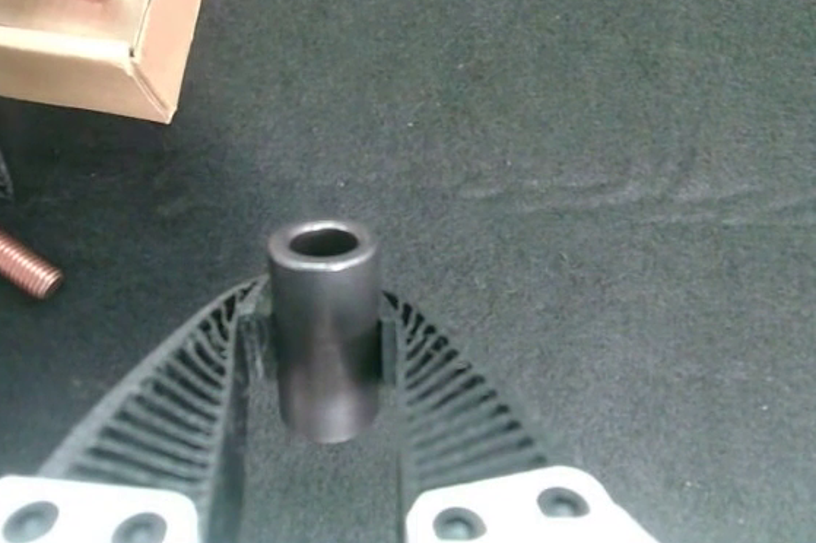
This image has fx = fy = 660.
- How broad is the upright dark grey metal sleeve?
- 20 millimeters
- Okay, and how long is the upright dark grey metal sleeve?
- 42 millimeters
